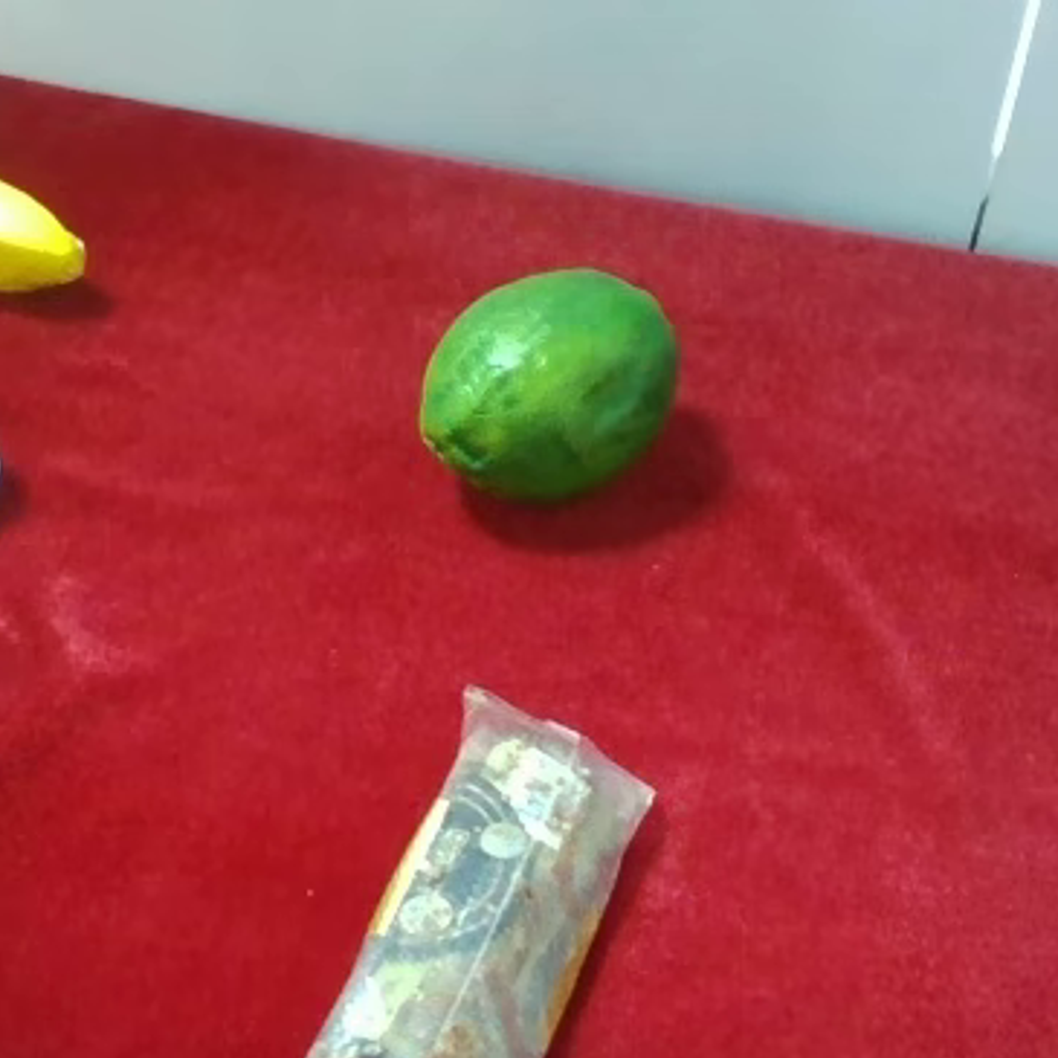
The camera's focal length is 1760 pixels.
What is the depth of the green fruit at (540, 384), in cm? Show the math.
Real size ≈ 7.5 cm
Endpoints: (424, 384), (673, 384)
Size in the image = 673 − 424 = 249 px
Distance = focal length × real size / size in the image = 1760 × 7.5 / 249 = 53.0 cm
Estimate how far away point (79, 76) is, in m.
0.71
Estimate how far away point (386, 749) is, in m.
0.48
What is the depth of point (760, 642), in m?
0.52
